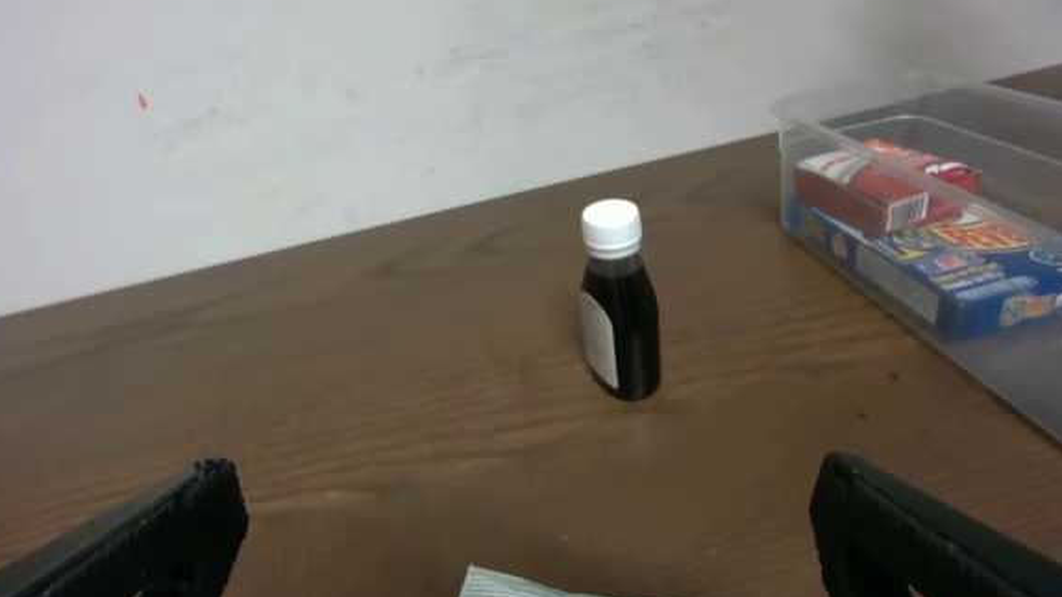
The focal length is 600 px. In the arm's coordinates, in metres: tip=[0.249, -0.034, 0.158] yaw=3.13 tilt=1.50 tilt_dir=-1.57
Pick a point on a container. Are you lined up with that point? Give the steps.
Container: at (1027, 357)
Where the gripper would land, going straight down: below the image
Offset right in the image ≈ 0.224 m
Offset up in the image ≈ 0.159 m
Image right, in the arm's axes = (cos(yaw), sin(yaw)) = (cos(3.13), sin(3.13)) = (-1.000, 0.012)
Image up, in the arm's axes = (-sin(yaw), cos(yaw)) = (-0.012, -1.000)
Move = offset right × image right + offset up × image up = 0.224 × (-1.000, 0.012) + 0.159 × (-0.012, -1.000) = (-0.226, -0.156) m
New position = tip + move = (0.249, -0.034) + (-0.226, -0.156) = (0.023, -0.190) m
Length of the move = √((-0.226)² + (-0.156)²) = 0.275 m
Lined up (within 0.02 m)? 0.275 ≥ 0.02, so no
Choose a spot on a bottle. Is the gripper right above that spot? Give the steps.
Bottle: at (620, 304)
Where the gripper would land, going straight down: below the image
Offset right in the image ≈ 0.041 m
Offset up in the image ≈ 0.198 m
Image right, in the arm's axes = (cos(yaw), sin(yaw)) = (cos(3.13), sin(3.13)) = (-1.000, 0.012)
Image up, in the arm's axes = (-sin(yaw), cos(yaw)) = (-0.012, -1.000)
Move = offset right × image right + offset up × image up = 0.041 × (-1.000, 0.012) + 0.198 × (-0.012, -1.000) = (-0.043, -0.198) m
New position = tip + move = (0.249, -0.034) + (-0.043, -0.198) = (0.206, -0.232) m
Length of the move = √((-0.043)² + (-0.198)²) = 0.203 m
Lined up (within 0.02 m)? 0.203 ≥ 0.02, so no
